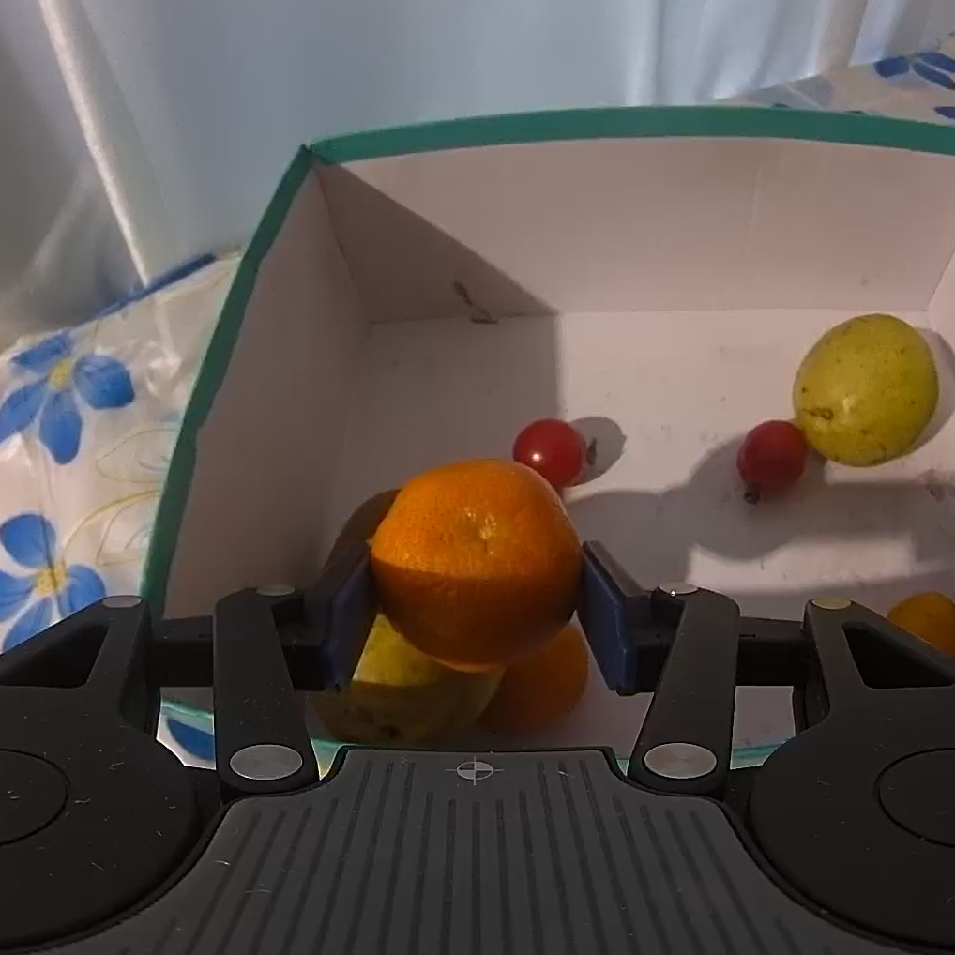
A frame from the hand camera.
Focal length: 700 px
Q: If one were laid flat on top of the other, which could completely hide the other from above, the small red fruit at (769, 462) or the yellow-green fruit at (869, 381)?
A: the yellow-green fruit
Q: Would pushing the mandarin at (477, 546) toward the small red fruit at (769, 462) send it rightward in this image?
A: yes
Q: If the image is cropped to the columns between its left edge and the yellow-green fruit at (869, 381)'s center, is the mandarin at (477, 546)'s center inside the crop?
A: yes
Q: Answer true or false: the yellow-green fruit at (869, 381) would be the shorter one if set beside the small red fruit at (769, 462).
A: false
